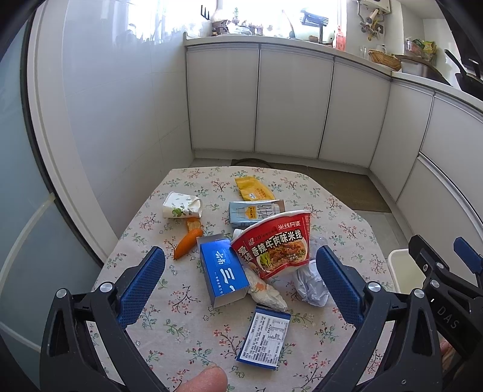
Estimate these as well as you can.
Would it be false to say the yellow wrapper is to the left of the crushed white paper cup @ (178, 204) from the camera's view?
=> Yes.
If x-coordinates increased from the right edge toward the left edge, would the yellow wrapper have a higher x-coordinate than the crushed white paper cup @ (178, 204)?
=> No.
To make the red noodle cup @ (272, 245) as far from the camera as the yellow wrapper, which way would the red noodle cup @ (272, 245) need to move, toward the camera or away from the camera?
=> Away from the camera.
